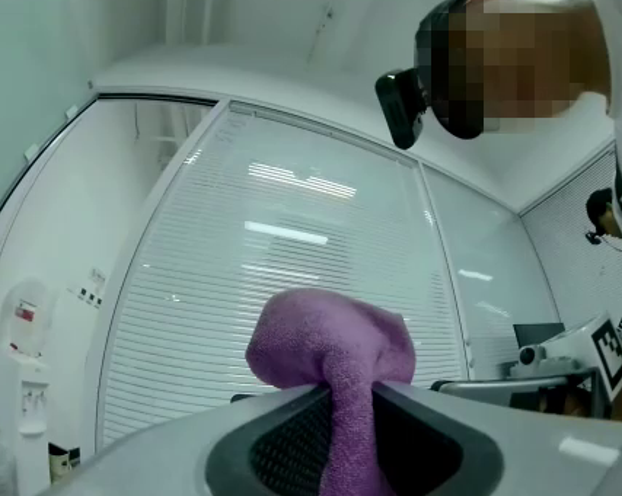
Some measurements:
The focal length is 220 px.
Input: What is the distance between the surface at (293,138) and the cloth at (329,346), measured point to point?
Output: 120.4cm
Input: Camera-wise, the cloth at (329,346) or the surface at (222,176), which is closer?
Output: the cloth at (329,346)
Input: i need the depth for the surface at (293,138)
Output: 112.7cm
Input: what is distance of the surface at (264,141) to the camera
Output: 105.3cm
